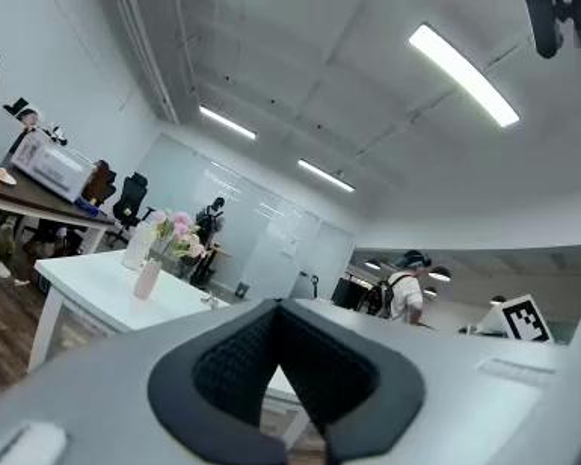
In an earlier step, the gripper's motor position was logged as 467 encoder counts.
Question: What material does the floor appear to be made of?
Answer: Wood or wood-look planks

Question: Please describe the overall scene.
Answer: The view is tilted and shows a bright indoor workspace with white walls, a high ceiling and long strip lights. White tables stand in the room, one of them holding pink and white flowers, and several people are working in the background. A dark gripper with textured inner surfaces occupies the lower centre of the view.

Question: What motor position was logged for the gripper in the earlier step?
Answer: 467 encoder counts

Question: depth of the flowers seen at (174, 237)
Answer: Approx. 0.63m

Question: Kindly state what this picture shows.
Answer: The picture shows a dark gripper in the foreground of a bright workspace with white tables, flowers and several people in the background.

